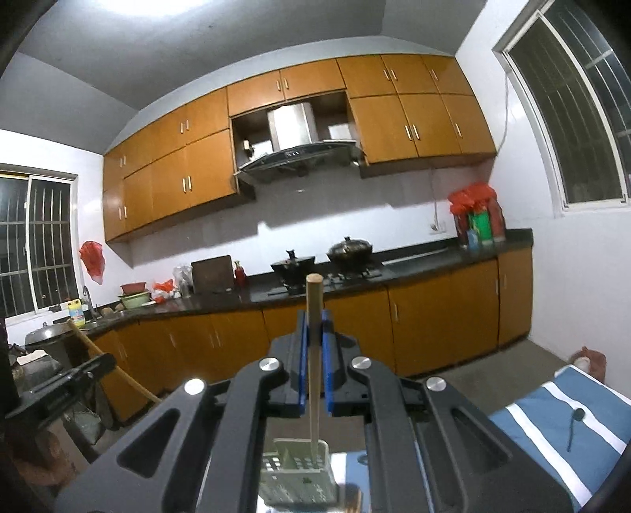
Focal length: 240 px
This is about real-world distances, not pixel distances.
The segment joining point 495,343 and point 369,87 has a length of 6.8 feet.
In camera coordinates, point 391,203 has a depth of 6.1 feet.
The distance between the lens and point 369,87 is 4.7 feet.
